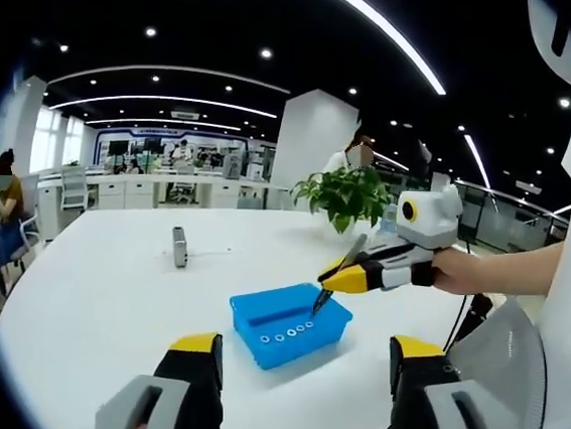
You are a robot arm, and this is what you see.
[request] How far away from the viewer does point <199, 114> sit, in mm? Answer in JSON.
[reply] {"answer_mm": 4785}
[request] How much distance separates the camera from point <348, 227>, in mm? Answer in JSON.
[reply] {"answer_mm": 810}
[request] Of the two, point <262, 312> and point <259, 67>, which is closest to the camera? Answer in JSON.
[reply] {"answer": "point <262, 312>"}
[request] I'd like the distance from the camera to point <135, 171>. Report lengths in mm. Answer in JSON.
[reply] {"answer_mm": 4149}
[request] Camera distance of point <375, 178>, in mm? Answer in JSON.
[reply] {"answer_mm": 774}
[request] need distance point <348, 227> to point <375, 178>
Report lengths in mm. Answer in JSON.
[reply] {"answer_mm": 220}
